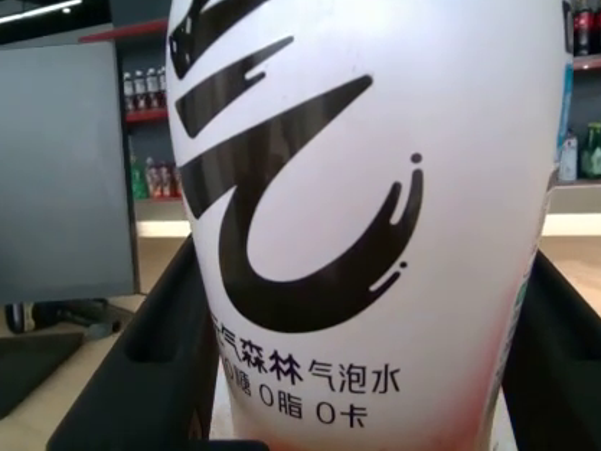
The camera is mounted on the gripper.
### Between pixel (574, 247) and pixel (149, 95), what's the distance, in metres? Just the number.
1.863

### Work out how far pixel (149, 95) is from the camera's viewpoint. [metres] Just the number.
2.012

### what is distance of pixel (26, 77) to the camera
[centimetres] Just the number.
56.8

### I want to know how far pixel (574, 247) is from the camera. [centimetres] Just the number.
50.4

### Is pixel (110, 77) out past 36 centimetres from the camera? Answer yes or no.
Yes

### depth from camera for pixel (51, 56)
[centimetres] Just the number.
56.5

